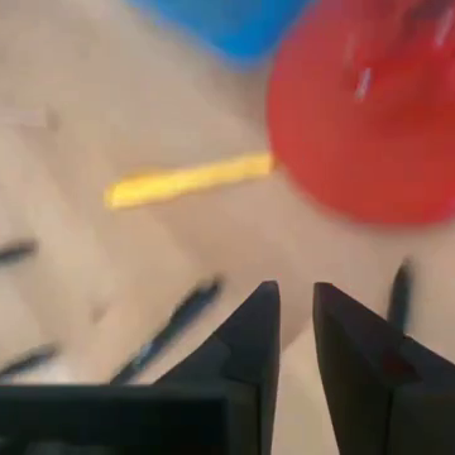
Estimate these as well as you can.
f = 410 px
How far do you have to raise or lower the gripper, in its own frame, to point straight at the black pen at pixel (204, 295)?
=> Down 0.082 metres.
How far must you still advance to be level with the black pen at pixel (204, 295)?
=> About 0.145 metres.
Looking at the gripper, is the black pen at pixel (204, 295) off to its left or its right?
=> Left.
